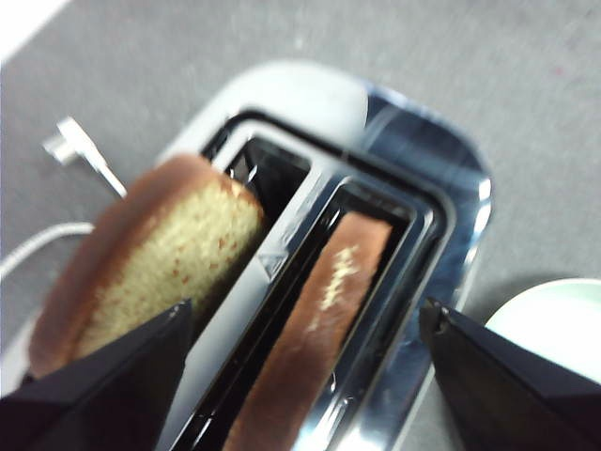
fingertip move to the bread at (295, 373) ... left: 0.4 cm, down: 1.7 cm, back: 0.8 cm
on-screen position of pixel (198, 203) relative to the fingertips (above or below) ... above
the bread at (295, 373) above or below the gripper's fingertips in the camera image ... below
